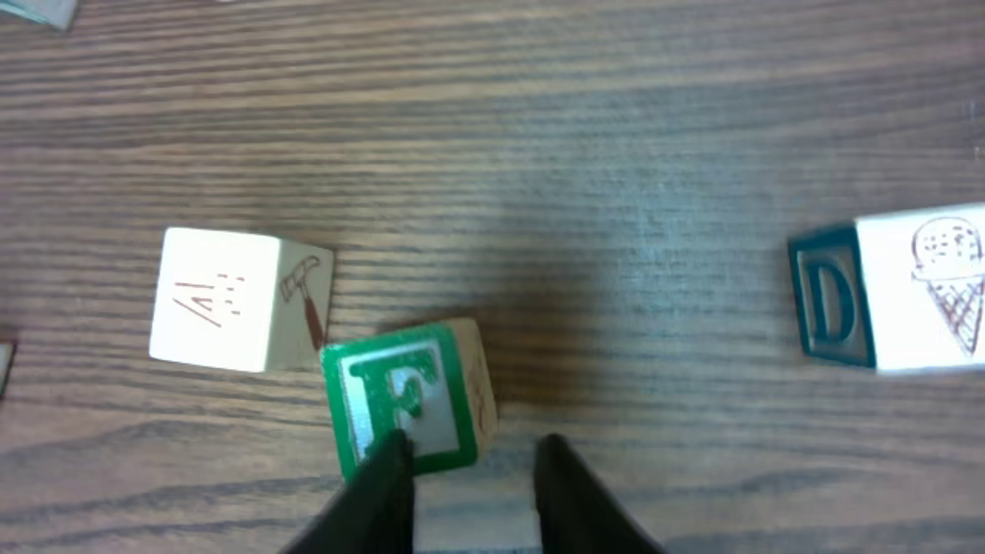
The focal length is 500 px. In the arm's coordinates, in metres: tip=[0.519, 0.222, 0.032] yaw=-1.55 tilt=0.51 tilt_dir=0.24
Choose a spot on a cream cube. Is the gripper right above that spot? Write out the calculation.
Cream cube: pixel (243, 283)
Going straight down, the gripper lands at: (492, 443)
Error right in the picture ≈ -0.055 m
Error up in the picture ≈ 0.034 m
Picture right, in the arm's axes = (cos(yaw), sin(yaw)) = (cos(-1.55), sin(-1.55)) = (0.021, -1.000)
Picture up, in the arm's axes = (-sin(yaw), cos(yaw)) = (1.000, 0.021)
Move = error right * picture right + error up * picture up = -0.055 * (0.021, -1.000) + 0.034 * (1.000, 0.021) = (0.033, 0.056) m
Goal = tip + move = (0.519, 0.222) + (0.033, 0.056) = (0.552, 0.278) m
Length of the move = sqrt(0.033^2 + 0.056^2) = 0.065 m
Lined up (within 0.02 m)? 0.065 >= 0.02, so no
